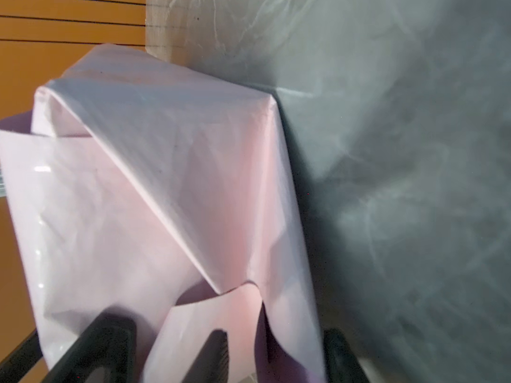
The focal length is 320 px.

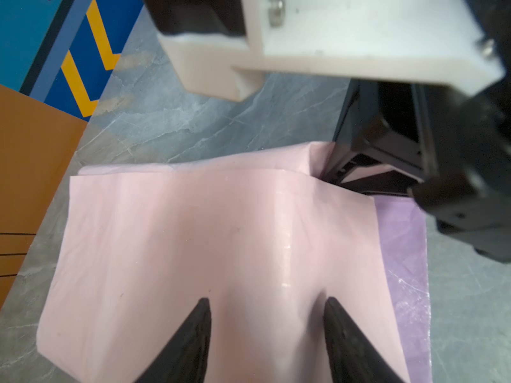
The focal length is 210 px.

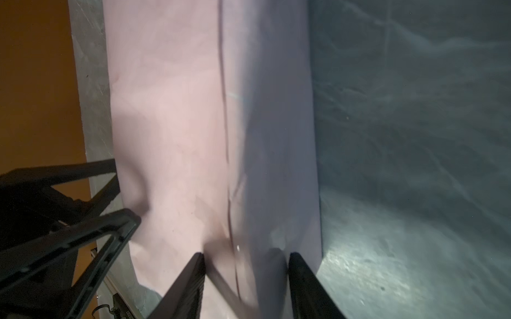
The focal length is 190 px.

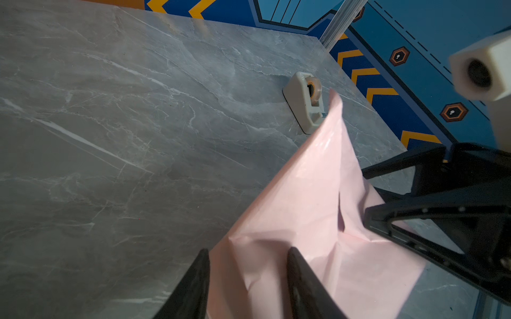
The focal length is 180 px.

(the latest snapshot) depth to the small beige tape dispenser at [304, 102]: 34.8 cm
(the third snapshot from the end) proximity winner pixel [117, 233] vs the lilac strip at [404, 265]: the lilac strip at [404, 265]
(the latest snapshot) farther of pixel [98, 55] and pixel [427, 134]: pixel [427, 134]
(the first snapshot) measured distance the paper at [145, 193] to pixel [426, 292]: 7.9 cm
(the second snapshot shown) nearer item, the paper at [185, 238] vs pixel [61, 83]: the paper at [185, 238]
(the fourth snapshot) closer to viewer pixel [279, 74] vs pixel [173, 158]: pixel [173, 158]
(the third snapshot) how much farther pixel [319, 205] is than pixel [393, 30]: 3.4 cm
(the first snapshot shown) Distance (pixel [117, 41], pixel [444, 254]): 54.7 cm
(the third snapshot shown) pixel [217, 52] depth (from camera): 6.2 cm
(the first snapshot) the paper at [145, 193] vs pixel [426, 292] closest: pixel [426, 292]
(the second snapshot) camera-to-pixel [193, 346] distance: 7.5 cm
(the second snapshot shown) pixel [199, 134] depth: 24.8 cm
